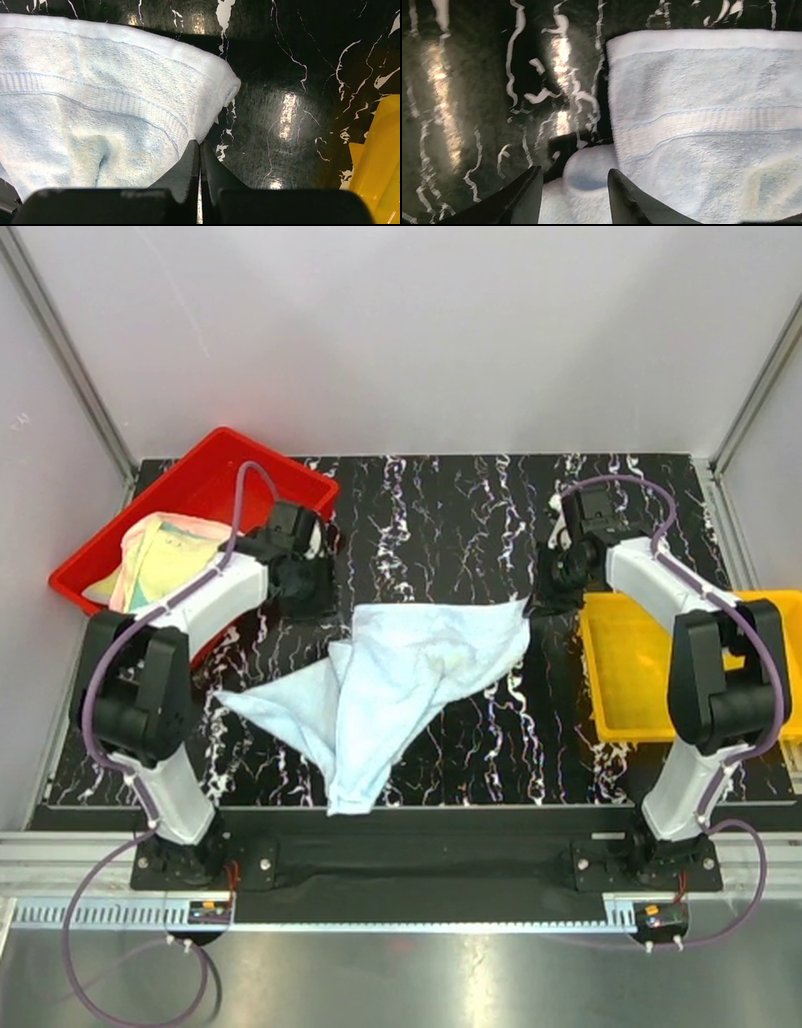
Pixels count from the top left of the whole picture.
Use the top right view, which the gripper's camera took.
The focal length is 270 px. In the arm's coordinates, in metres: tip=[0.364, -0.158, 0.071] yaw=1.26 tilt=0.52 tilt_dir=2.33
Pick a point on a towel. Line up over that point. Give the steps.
Towel: at (704, 131)
Spot straight below the gripper: (554, 135)
Offset right in the image ≈ 0.126 m
Offset up in the image ≈ -0.006 m
Image right, in the arm's axes = (cos(yaw), sin(yaw)) = (cos(1.26), sin(1.26)) = (0.306, 0.952)
Image up, in the arm's axes = (-sin(yaw), cos(yaw)) = (-0.952, 0.306)
Move = offset right × image right + offset up × image up = 0.126 × (0.306, 0.952) + (-0.006) × (-0.952, 0.306) = (0.044, 0.118) m
Goal = tip + move = (0.364, -0.158) + (0.044, 0.118) = (0.408, -0.040) m
Distance to move = √(0.044² + 0.118²) = 0.126 m
Already lined up (within 0.02 m)? 0.126 ≥ 0.02, so no
